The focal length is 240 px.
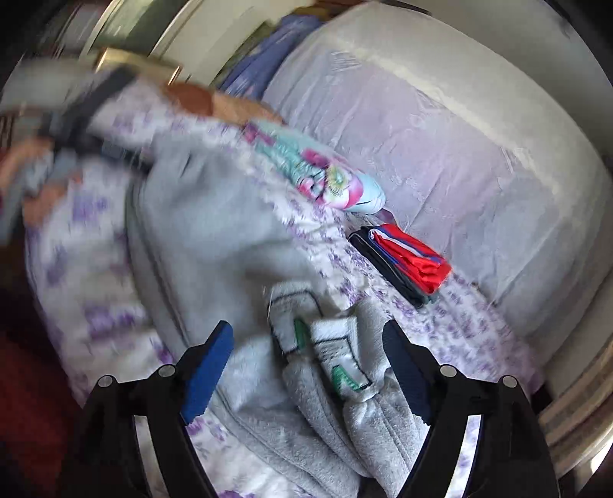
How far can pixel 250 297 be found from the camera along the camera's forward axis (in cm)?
22.0

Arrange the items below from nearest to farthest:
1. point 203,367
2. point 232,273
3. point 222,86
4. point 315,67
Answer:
point 203,367, point 232,273, point 315,67, point 222,86

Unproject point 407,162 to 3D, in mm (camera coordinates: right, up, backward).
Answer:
(403, 396, -834)

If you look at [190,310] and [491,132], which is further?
[491,132]

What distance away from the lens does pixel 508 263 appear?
626mm

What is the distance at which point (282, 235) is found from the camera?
1.027 feet

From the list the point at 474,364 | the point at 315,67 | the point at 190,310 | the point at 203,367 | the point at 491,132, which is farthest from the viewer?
the point at 315,67

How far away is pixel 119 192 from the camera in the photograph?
19.9 cm

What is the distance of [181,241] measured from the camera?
21.7 cm

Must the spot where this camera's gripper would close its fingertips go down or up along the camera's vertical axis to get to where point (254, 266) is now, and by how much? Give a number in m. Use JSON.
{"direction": "up", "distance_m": 0.030}

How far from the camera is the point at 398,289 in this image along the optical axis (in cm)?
54.5

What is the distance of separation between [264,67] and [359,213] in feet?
3.898

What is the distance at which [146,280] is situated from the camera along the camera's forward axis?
0.168 meters

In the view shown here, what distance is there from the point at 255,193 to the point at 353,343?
0.747ft

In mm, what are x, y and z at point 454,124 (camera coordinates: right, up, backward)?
(599, 553, -702)

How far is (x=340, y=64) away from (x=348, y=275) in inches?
41.27

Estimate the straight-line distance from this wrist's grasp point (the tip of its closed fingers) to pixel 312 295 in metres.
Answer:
0.086

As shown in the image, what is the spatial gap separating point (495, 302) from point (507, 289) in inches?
2.87

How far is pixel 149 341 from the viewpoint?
136 mm

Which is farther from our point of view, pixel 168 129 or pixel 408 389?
pixel 168 129

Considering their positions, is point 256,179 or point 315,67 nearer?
point 256,179

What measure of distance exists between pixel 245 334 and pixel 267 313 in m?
0.027

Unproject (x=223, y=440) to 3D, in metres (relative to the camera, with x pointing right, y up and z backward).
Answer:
(-0.056, -0.120, -0.115)

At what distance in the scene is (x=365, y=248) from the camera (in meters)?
0.577

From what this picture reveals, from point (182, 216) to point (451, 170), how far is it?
0.923 meters

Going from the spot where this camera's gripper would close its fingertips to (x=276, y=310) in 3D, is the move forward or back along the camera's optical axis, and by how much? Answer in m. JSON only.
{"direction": "forward", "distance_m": 0.065}

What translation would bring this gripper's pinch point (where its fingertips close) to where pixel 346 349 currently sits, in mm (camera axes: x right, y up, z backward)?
(28, -30, -38)
